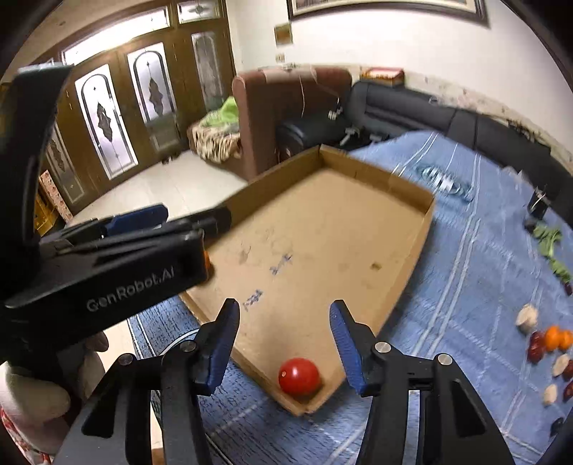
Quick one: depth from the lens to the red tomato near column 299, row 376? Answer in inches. I'd say 5in.
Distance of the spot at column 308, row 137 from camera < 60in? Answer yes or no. yes
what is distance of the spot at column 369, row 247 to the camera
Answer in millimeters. Depth: 236mm.
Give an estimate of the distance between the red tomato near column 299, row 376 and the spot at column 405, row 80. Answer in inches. ~72in
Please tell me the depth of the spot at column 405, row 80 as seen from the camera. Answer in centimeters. It's 107cm away.
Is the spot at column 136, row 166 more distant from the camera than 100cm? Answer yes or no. yes
